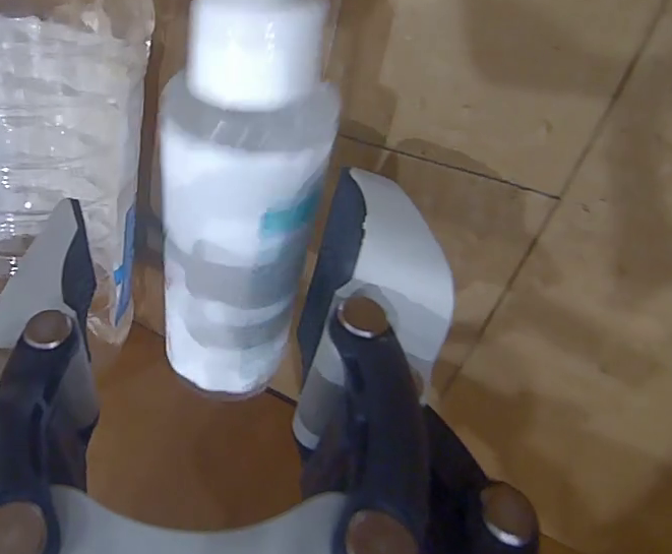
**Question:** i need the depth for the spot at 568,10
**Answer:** roughly 9.7 centimeters

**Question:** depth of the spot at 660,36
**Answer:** roughly 9.7 centimeters

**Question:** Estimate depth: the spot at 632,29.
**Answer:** roughly 9.7 centimeters

